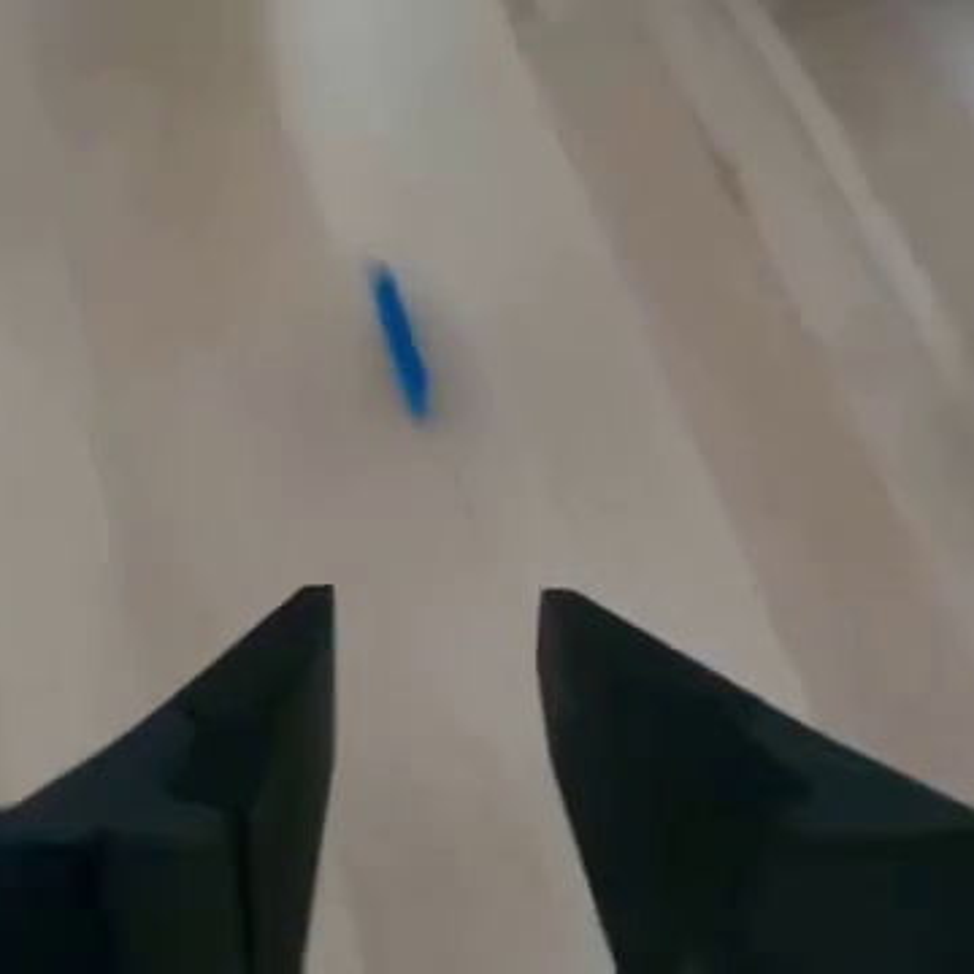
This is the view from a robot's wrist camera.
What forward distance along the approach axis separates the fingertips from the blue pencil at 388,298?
about 19.5 cm

